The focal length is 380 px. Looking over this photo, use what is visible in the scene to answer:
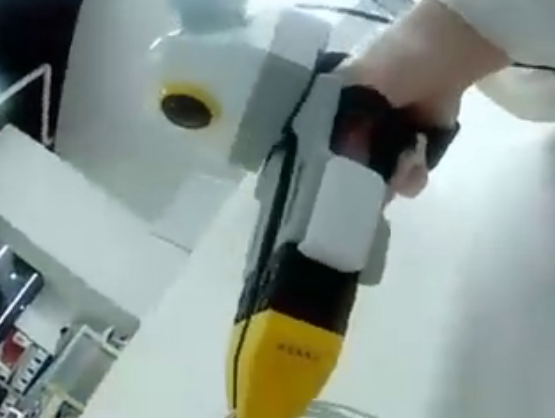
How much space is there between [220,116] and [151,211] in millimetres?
3948

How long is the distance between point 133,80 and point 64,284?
177.6 centimetres

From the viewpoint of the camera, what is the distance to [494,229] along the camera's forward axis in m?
0.206

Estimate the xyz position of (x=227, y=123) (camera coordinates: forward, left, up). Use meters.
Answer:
(0.162, 0.020, 0.038)

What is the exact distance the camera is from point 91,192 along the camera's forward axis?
273.5 cm

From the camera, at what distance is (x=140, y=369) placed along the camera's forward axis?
651 mm

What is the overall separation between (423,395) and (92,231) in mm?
2868

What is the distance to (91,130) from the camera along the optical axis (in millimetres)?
3296

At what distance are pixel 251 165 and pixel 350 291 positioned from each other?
3.81 inches

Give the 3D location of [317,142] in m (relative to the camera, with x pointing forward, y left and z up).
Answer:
(0.126, -0.014, 0.023)

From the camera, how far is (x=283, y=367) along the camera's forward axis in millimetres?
104

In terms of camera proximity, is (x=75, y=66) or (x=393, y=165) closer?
(x=393, y=165)

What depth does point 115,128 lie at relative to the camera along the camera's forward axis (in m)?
3.162

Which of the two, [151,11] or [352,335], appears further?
[151,11]

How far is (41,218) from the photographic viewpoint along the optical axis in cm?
242.2

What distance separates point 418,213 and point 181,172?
315.2 centimetres

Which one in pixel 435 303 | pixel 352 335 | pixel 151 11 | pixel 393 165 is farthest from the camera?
pixel 151 11

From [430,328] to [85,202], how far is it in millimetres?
2944

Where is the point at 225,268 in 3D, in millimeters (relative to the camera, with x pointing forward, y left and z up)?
(672, 95, -108)

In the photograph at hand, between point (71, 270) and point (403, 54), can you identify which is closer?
point (403, 54)

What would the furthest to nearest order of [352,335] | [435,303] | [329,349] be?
[352,335]
[435,303]
[329,349]

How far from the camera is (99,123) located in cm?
319.0

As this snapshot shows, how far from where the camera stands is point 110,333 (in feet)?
7.337
